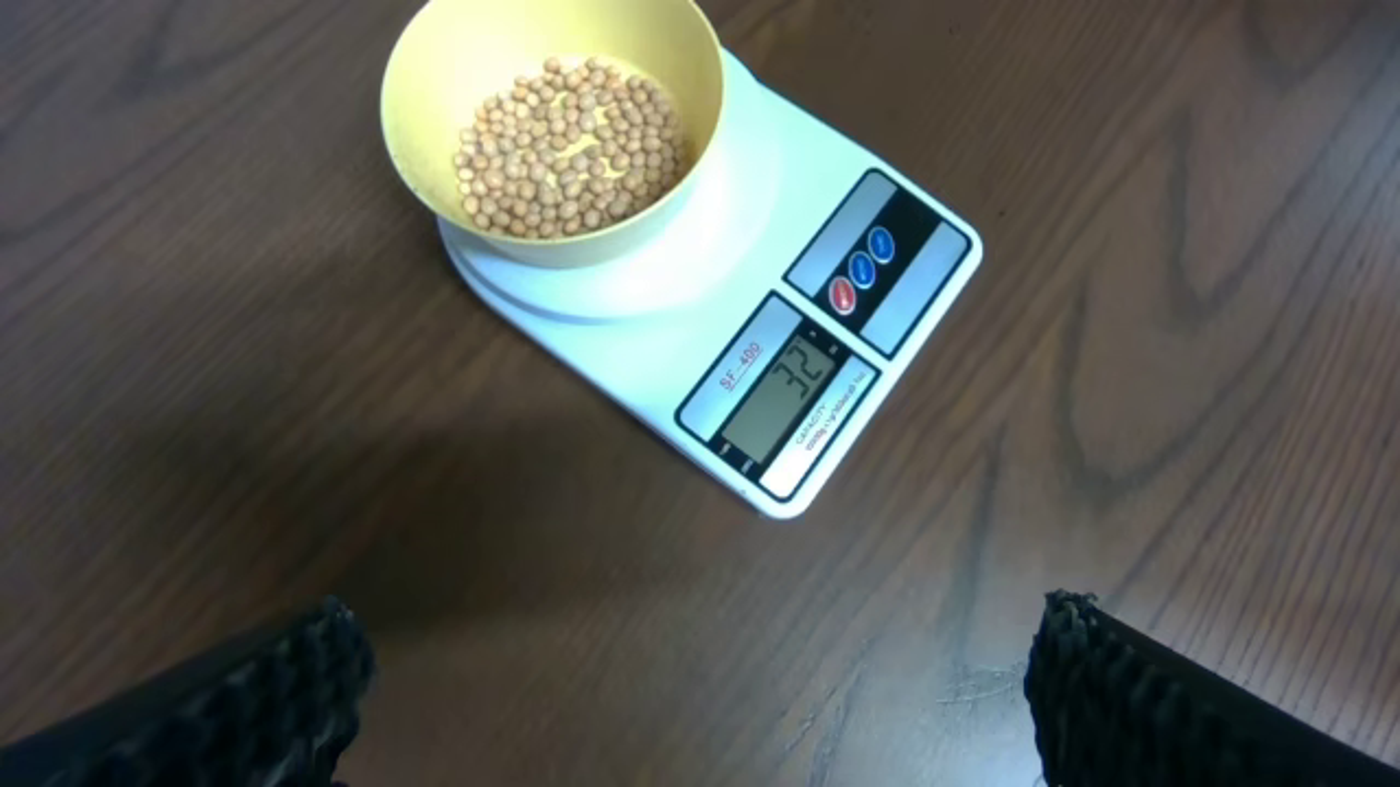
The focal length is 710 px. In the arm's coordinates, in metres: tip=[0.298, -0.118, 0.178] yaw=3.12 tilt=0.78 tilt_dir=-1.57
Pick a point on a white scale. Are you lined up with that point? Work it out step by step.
White scale: pixel (751, 346)
Spot straight below the gripper: (711, 635)
Offset right in the picture ≈ 0.016 m
Offset up in the picture ≈ 0.109 m
Picture right, in the arm's axes = (cos(yaw), sin(yaw)) = (cos(3.12), sin(3.12)) = (-1.000, 0.022)
Picture up, in the arm's axes = (-sin(yaw), cos(yaw)) = (-0.022, -1.000)
Move = offset right × picture right + offset up × picture up = 0.016 × (-1.000, 0.022) + 0.109 × (-0.022, -1.000) = (-0.018, -0.109) m
Target = tip + move = (0.298, -0.118) + (-0.018, -0.109) = (0.280, -0.227) m
Length of the move = √((-0.018)² + (-0.109)²) = 0.110 m
Lined up (within 0.02 m)? 0.110 ≥ 0.02, so no
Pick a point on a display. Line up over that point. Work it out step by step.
Display: pixel (795, 379)
Spot straight below the gripper: (711, 635)
Offset right in the picture ≈ 0.033 m
Offset up in the picture ≈ 0.097 m
Picture right, in the arm's axes = (cos(yaw), sin(yaw)) = (cos(3.12), sin(3.12)) = (-1.000, 0.022)
Picture up, in the arm's axes = (-sin(yaw), cos(yaw)) = (-0.022, -1.000)
Move = offset right × picture right + offset up × picture up = 0.033 × (-1.000, 0.022) + 0.097 × (-0.022, -1.000) = (-0.035, -0.096) m
Target = tip + move = (0.298, -0.118) + (-0.035, -0.096) = (0.263, -0.214) m
Length of the move = √((-0.035)² + (-0.096)²) = 0.102 m
Lined up to begin with (within 0.02 m)? 0.102 ≥ 0.02, so no
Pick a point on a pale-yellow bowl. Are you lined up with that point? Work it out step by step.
Pale-yellow bowl: pixel (473, 42)
Spot straight below the gripper: (711, 635)
Offset right in the picture ≈ -0.092 m
Offset up in the picture ≈ 0.214 m
Picture right, in the arm's axes = (cos(yaw), sin(yaw)) = (cos(3.12), sin(3.12)) = (-1.000, 0.022)
Picture up, in the arm's axes = (-sin(yaw), cos(yaw)) = (-0.022, -1.000)
Move = offset right × picture right + offset up × picture up = -0.092 × (-1.000, 0.022) + 0.214 × (-0.022, -1.000) = (0.087, -0.216) m
Target = tip + move = (0.298, -0.118) + (0.087, -0.216) = (0.385, -0.334) m
Length of the move = √(0.087² + (-0.216)²) = 0.233 m
Lined up (within 0.02 m)? 0.233 ≥ 0.02, so no
